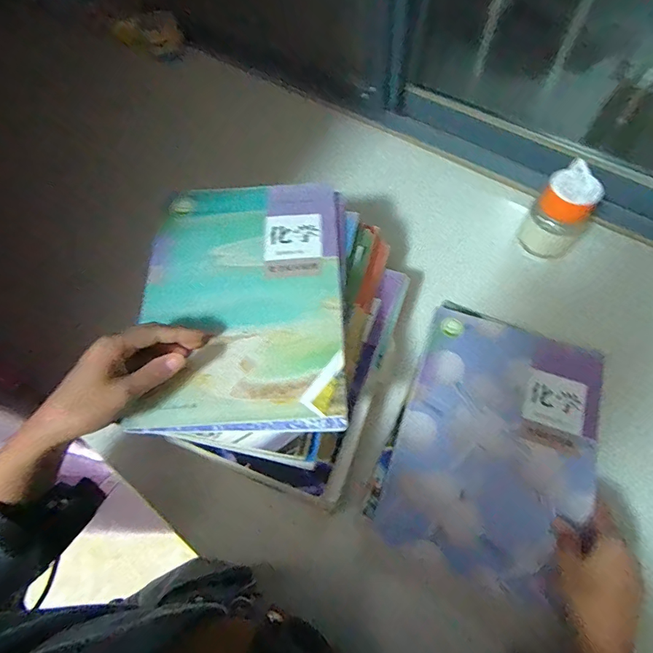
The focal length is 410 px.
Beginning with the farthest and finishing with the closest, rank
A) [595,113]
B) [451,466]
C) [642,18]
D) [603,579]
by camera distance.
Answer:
[595,113] > [642,18] > [451,466] > [603,579]

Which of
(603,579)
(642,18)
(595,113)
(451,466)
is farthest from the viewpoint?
(595,113)

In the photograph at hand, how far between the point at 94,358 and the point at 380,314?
12.46 inches

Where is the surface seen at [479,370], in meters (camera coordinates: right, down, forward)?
(0.191, 0.055, 0.510)

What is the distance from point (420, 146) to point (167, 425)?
0.597 meters

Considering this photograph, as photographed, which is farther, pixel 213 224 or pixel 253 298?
pixel 213 224

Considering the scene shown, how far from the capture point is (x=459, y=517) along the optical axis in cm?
45.2

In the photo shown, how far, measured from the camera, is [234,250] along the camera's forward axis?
46.9 cm

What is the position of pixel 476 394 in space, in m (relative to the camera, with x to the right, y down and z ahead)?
(0.182, 0.082, 0.496)

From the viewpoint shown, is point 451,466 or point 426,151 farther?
point 426,151

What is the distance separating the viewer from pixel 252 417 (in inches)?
15.04

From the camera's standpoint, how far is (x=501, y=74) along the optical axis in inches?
26.48

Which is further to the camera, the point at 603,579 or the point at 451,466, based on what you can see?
the point at 451,466

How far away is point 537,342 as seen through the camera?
20.32 inches

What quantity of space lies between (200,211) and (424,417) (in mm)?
368

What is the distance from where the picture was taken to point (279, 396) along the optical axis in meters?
0.385

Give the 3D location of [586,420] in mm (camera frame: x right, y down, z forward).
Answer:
(300, 109, 474)

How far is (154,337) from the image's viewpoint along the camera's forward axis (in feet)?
1.218

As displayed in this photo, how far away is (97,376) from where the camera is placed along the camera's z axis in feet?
1.103

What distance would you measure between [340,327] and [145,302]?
21.1 centimetres

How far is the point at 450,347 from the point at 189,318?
32.0 centimetres

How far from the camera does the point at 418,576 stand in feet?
1.515

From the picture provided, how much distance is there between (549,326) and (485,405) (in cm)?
23.3
